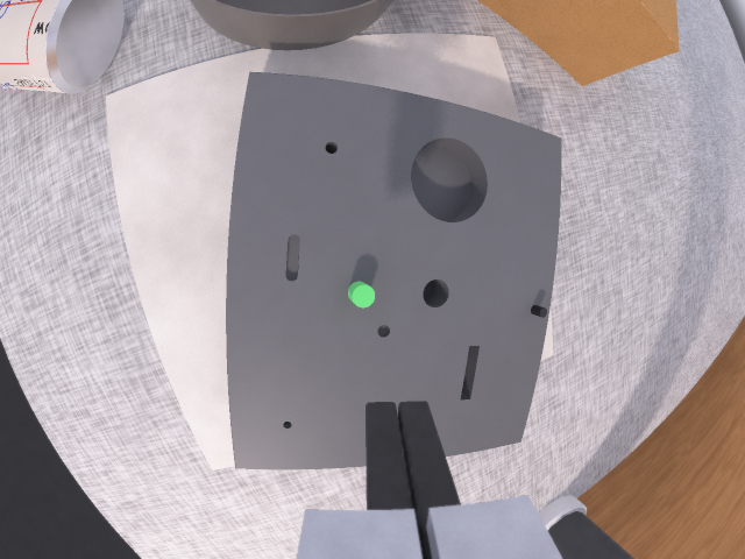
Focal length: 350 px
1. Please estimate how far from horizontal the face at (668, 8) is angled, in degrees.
0
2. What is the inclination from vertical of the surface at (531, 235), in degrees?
90
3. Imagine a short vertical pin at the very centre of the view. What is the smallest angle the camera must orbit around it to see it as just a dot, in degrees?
16
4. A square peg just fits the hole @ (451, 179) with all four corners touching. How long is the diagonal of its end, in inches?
2
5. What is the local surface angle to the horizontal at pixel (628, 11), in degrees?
90
